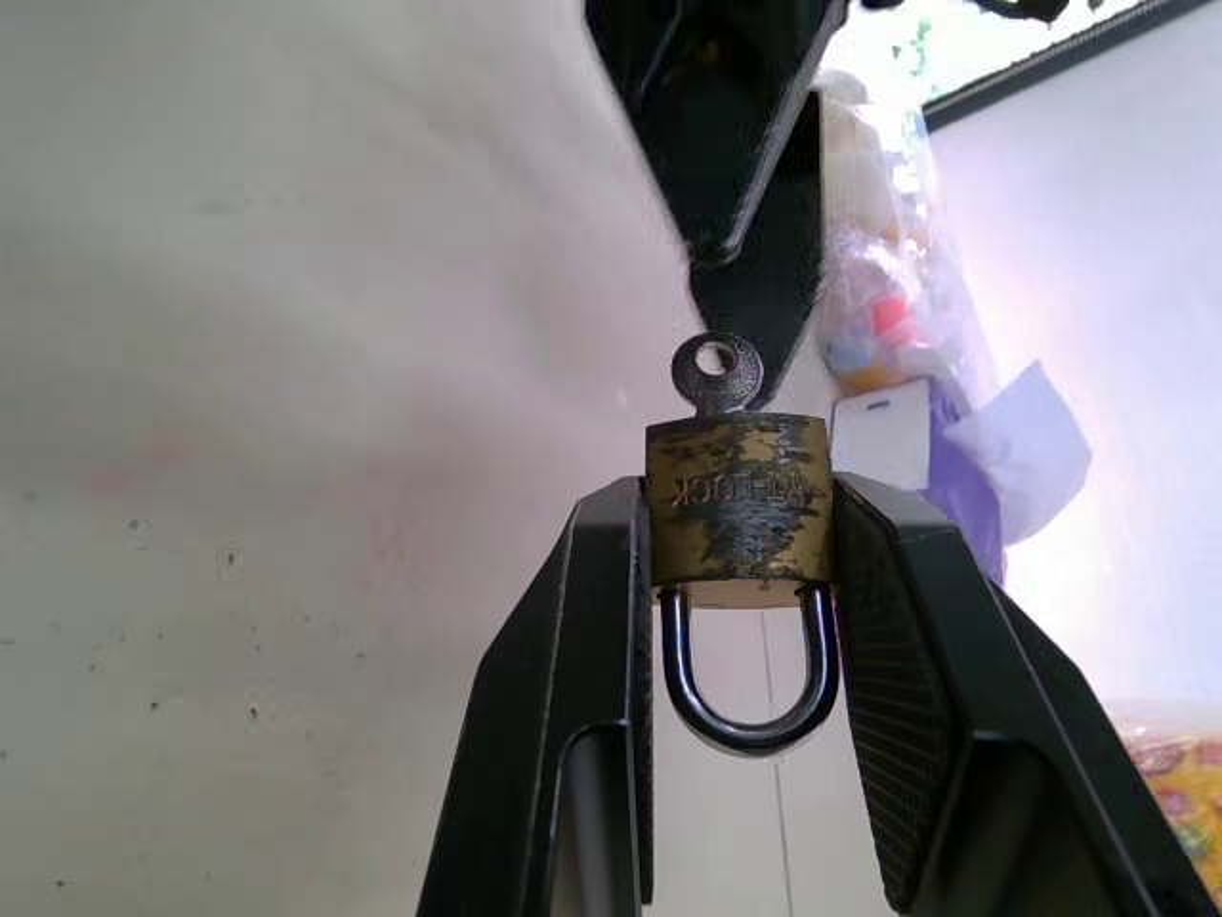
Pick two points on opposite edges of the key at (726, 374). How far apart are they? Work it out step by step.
Actual size ≈ 1.3 cm
Opposite edges: (673, 374), (762, 374)
Size in pixels = 762 - 673 = 89 px
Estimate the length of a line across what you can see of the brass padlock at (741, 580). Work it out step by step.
Actual size ≈ 5.7 cm
Opposite edges: (733, 336), (747, 754)
Size in pixels = √((747 - 733)² + (754 - 336)²) = 418 px
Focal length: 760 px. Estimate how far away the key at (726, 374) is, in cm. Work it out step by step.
Distance = focal length · actual size / size in pixels = 760 · 1.3 / 89 = 11.1 cm
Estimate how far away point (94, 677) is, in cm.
11.5
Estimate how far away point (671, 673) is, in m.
0.091
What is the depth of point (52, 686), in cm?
11.0
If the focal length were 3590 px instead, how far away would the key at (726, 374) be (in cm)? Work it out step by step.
Distance = focal length · actual size / size in pixels = 3590 · 1.3 / 89 = 52.4 cm
